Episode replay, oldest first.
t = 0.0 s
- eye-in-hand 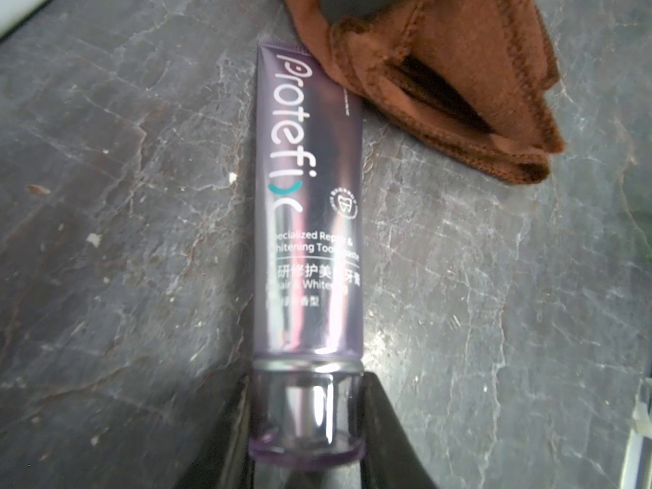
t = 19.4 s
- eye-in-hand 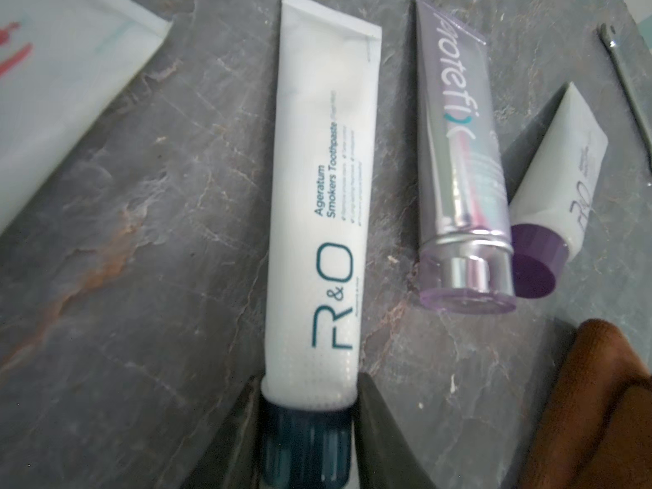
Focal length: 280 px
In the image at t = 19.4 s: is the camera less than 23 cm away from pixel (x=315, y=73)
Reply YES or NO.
YES

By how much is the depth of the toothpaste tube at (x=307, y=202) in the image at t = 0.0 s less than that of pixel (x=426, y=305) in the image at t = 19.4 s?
2.7 cm

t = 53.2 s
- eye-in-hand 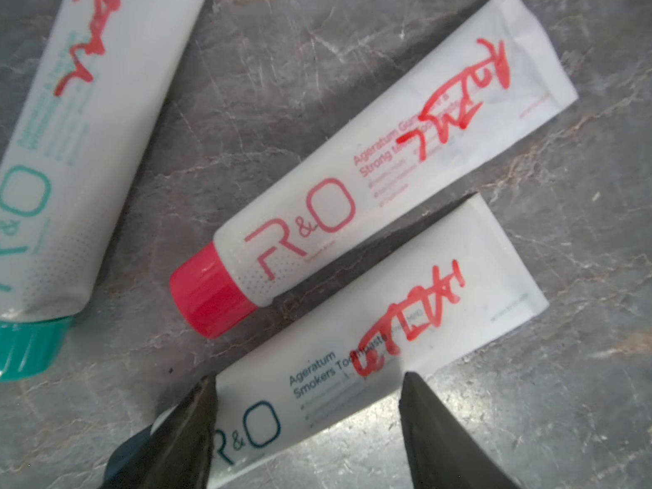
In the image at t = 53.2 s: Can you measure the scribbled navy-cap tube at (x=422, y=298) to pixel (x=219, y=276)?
7.4 cm

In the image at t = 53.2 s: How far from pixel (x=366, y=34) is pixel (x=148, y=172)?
10.1 cm

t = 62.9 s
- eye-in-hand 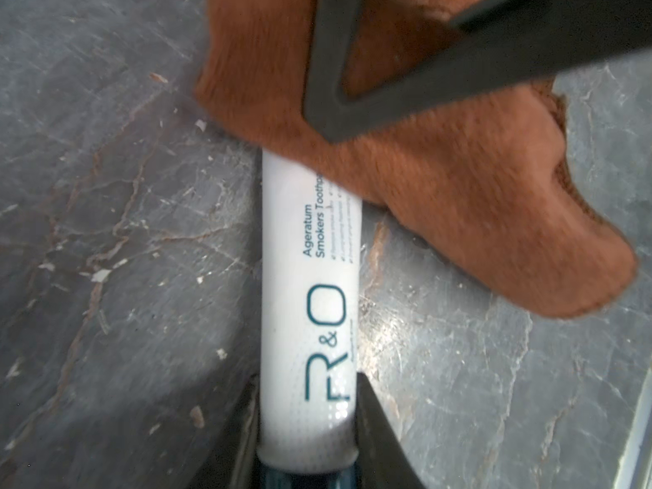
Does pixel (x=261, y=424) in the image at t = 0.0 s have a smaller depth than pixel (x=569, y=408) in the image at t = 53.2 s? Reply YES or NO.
YES

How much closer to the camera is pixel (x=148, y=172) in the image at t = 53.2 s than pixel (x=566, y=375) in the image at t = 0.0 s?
4.0 cm

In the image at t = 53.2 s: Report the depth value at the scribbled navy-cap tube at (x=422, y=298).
10.9 cm

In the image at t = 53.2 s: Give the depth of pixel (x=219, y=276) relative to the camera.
9.1 cm

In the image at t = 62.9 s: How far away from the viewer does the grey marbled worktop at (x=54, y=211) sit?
8.8 cm

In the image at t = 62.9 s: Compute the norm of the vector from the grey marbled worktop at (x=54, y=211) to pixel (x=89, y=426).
6.6 cm

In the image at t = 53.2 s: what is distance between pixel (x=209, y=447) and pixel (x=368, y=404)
5.6 cm

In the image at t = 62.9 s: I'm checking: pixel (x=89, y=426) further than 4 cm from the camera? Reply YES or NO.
YES

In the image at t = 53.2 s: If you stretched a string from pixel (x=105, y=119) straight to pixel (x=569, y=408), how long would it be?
21.9 cm

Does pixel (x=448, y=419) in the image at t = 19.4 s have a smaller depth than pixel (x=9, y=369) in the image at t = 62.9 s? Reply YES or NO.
NO

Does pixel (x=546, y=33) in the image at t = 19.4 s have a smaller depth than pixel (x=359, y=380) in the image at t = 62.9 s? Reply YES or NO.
NO

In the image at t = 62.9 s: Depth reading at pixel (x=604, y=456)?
14.3 cm

